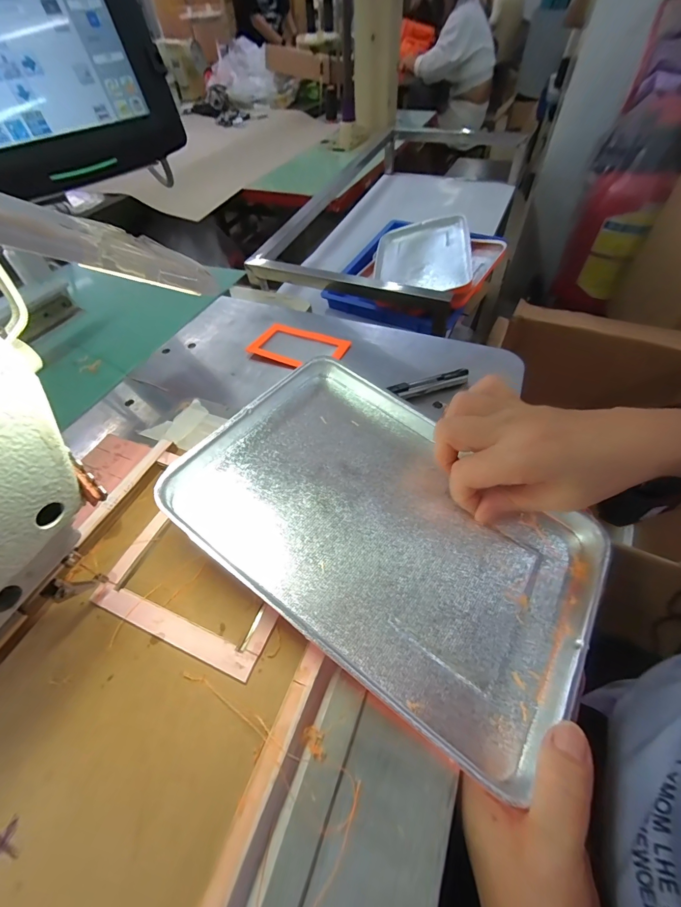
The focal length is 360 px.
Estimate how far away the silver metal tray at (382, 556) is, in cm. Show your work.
Opposite edges: (222, 425), (570, 718)
Actual span ≈ 30.8 cm
Apparent span = sqrt((570 - 222)^2 + (718 - 425)^2) = 455 px
Depth = focal length * actual span / apparent span = 360 * 30.8 / 455 = 24.4 cm
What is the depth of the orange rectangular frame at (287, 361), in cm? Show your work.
Opposite edges: (255, 339), (340, 359)
Actual span ≈ 10.1 cm
Apparent span = sqrt((340 - 255)^2 + (359 - 339)^2) = 87 px
Depth = focal length * actual span / apparent span = 360 * 10.1 / 87 = 41.8 cm
